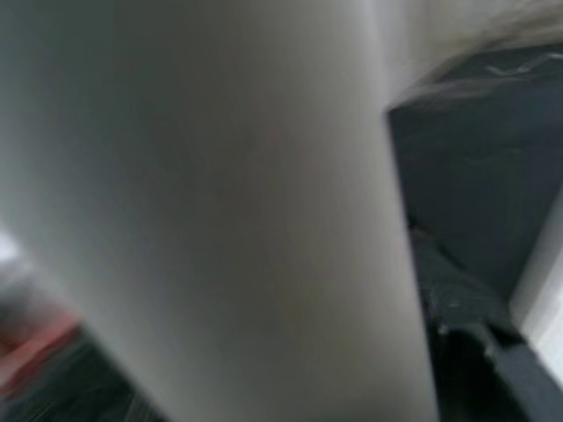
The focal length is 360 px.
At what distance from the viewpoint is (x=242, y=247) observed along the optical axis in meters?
0.055

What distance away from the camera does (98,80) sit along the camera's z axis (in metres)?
0.044

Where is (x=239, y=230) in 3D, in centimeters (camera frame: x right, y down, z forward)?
(-0.7, 0.4, 5.4)

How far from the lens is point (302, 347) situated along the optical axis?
0.063m

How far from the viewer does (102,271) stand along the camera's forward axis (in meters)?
0.056

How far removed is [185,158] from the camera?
4.8cm

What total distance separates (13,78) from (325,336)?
6.0 cm

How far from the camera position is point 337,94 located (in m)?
0.049

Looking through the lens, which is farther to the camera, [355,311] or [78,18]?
[355,311]

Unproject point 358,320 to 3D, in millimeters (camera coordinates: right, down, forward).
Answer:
(13, 21, 65)

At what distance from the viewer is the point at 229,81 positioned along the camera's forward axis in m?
0.046

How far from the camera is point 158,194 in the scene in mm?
50

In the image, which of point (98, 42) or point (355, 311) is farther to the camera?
point (355, 311)

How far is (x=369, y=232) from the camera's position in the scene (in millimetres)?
62

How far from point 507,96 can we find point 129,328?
1029 mm

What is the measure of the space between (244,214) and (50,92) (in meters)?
0.030

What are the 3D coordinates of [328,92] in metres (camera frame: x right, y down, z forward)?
(0.006, -0.016, 0.049)

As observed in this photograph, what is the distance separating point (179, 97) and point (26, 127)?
0.021m

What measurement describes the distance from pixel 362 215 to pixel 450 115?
0.925 metres
